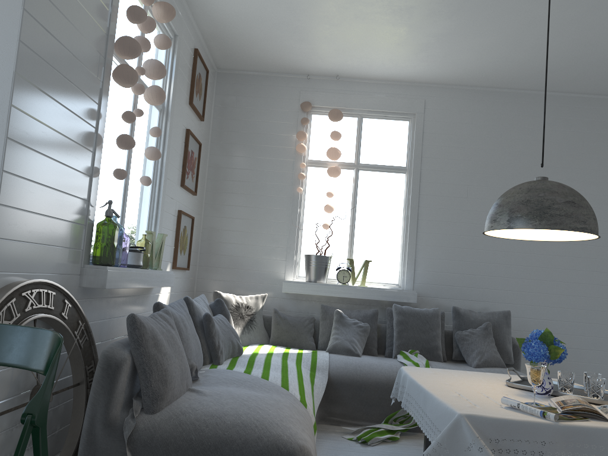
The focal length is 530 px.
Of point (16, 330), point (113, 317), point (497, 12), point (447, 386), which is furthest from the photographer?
point (497, 12)

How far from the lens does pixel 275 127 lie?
6.27 metres

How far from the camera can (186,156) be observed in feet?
17.0

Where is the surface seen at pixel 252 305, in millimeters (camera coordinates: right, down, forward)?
(-551, 720, 5579)

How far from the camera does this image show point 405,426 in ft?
14.5

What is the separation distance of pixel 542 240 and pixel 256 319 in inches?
125

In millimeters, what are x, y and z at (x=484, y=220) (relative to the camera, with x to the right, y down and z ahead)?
(2099, -197, 6112)

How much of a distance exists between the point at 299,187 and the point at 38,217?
12.5ft

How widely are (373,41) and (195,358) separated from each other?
356 cm

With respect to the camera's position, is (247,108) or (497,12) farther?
(247,108)

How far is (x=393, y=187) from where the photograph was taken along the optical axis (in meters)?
6.24

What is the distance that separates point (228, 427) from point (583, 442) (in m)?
1.59

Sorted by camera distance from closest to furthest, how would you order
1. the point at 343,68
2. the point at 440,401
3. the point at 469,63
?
the point at 440,401
the point at 469,63
the point at 343,68

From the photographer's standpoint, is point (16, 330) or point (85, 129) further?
point (85, 129)

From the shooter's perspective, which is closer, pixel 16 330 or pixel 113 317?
pixel 16 330

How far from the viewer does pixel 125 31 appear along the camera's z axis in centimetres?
370

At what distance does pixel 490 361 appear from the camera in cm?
509

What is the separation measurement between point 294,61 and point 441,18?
5.86ft

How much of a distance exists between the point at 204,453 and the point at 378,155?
4.50 metres

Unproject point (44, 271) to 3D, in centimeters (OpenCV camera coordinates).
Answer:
(-134, 17, 272)

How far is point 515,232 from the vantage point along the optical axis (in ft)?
10.6

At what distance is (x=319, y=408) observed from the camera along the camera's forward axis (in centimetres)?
459

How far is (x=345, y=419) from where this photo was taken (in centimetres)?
459
